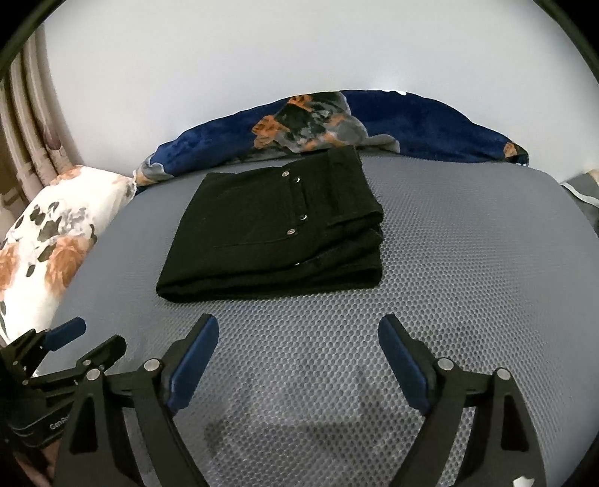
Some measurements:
Which one is more in the foreground, the point at 306,410 or the point at 456,262?
the point at 306,410
Give me the difference in range between the point at 168,82 and the point at 264,289, the first being farther.
0.178 m
Where along the depth axis is the point at 376,276, counting from the camera?
0.212 m
If you measured straight from the point at 275,61 to the point at 264,289 with a ruler, what would you get?
0.472 m
Find the depth of the point at 180,214.
0.380 m
